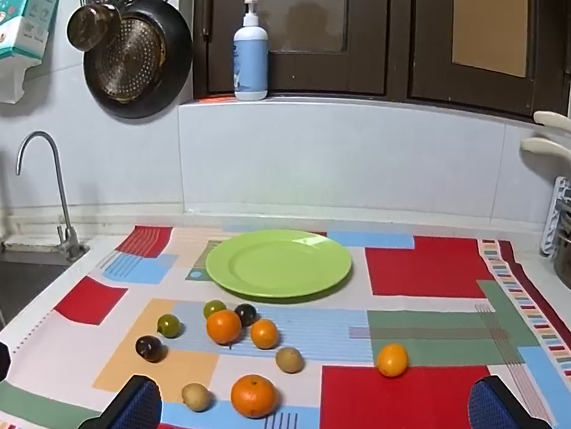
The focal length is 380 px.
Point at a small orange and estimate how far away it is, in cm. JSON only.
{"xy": [253, 393], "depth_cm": 30.9}
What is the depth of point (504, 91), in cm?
60.4
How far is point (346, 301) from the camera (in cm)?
49.8
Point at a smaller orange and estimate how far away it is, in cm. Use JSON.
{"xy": [263, 332], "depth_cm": 39.8}
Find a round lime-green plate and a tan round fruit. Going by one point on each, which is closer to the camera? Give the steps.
Round lime-green plate: pixel (266, 263), depth ≈ 57.9 cm
Tan round fruit: pixel (195, 395), depth ≈ 31.3 cm
Comparison: 31.3 < 57.9
Closer: tan round fruit
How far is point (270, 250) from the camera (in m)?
0.616
